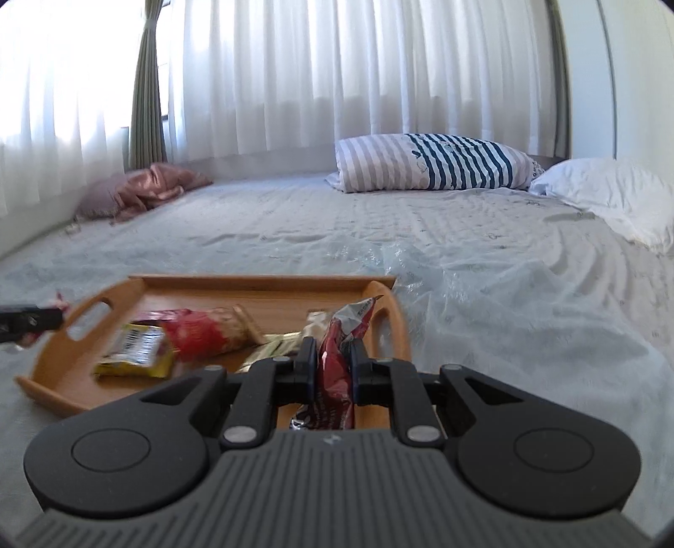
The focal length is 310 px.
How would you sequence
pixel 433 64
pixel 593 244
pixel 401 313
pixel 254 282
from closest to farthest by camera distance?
pixel 401 313, pixel 254 282, pixel 593 244, pixel 433 64

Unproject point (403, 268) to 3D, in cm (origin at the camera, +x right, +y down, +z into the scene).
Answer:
(8.5, 0.0, 37.5)

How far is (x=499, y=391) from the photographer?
7.2cm

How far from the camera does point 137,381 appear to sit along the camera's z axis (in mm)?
227

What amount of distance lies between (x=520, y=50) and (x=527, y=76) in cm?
15.5

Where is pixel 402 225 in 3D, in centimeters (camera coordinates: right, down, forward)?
(15.4, -9.5, 68.6)

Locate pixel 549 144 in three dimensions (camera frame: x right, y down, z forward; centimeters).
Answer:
(121.1, -69.1, 135.9)

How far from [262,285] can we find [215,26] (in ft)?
5.528

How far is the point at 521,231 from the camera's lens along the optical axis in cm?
62.6

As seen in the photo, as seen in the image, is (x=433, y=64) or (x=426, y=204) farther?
(x=433, y=64)

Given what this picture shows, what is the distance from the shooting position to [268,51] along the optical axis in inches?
52.08

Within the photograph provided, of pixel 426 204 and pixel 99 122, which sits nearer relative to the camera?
pixel 426 204

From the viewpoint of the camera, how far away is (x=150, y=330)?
27.3cm

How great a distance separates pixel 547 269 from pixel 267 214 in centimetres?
65.7

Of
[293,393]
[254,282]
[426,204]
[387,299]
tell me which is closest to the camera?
[293,393]

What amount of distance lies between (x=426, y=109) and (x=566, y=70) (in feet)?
2.908

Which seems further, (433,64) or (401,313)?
(433,64)

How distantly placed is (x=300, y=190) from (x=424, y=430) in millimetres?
1118

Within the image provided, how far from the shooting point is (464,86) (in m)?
1.334

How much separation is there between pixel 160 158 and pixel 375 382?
1789mm

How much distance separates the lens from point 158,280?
390 millimetres

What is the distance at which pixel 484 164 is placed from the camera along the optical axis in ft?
3.667

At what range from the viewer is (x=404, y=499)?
0.128ft
